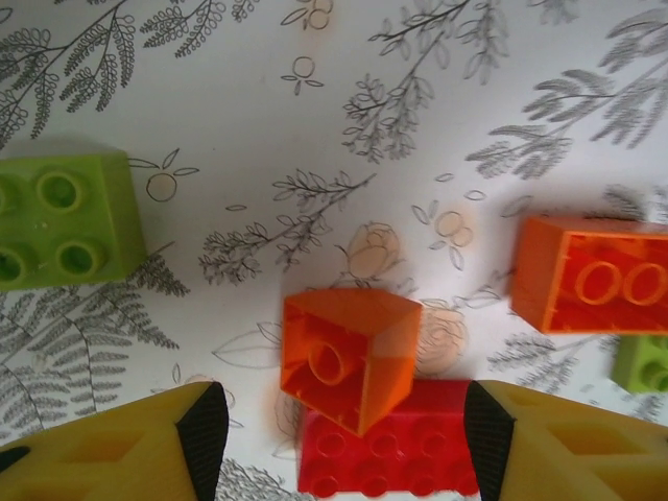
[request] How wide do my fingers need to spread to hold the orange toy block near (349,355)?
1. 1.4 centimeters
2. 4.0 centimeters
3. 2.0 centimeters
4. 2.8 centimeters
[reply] 2. 4.0 centimeters
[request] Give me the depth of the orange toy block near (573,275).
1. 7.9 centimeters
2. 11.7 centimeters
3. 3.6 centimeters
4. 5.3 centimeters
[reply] 2. 11.7 centimeters
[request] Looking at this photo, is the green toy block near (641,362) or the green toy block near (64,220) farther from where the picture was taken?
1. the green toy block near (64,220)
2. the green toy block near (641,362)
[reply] 2. the green toy block near (641,362)
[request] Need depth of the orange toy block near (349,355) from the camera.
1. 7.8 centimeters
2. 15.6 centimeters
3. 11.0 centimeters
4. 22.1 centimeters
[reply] 3. 11.0 centimeters
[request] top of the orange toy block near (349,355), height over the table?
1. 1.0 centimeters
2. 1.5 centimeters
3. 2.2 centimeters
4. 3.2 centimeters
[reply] 4. 3.2 centimeters
